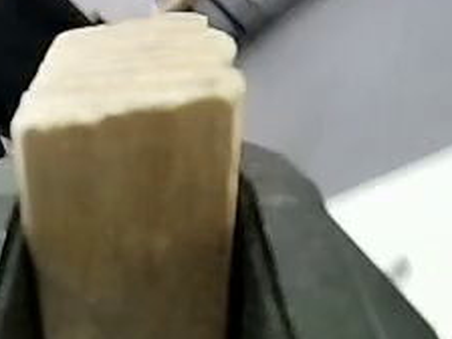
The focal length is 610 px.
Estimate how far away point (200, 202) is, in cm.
7.0
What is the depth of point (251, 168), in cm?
8.2
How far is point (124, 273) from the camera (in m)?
0.07
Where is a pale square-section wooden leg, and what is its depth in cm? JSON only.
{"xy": [128, 126], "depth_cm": 6.6}
